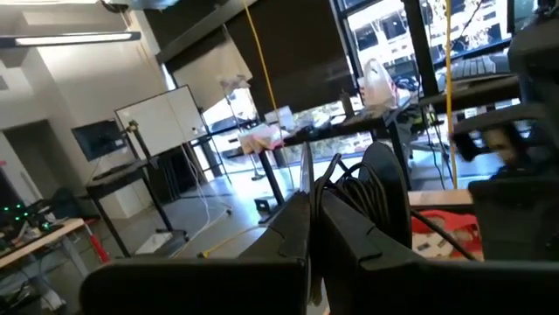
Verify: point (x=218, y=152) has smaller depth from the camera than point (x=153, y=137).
no
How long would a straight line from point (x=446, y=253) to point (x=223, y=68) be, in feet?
13.4 feet
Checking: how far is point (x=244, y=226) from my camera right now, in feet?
10.0 feet
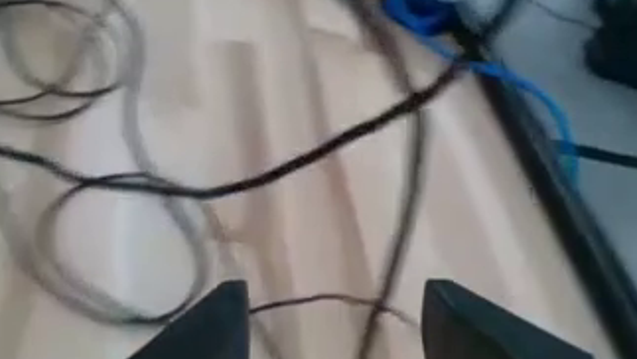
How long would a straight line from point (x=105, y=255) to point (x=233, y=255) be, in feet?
0.2 feet
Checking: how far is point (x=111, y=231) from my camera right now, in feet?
1.0 feet
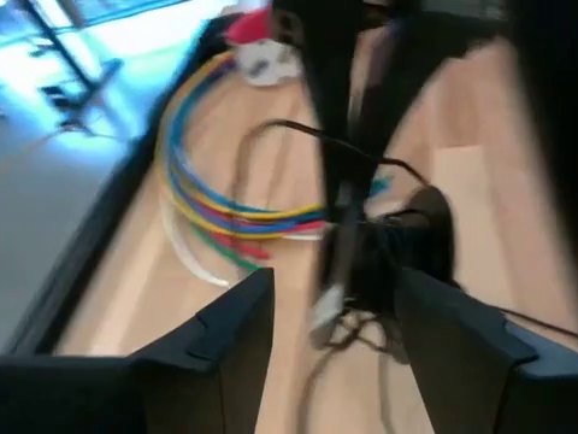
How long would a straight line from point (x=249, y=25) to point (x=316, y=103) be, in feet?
1.2 feet
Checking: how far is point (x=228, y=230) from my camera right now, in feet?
1.0 feet
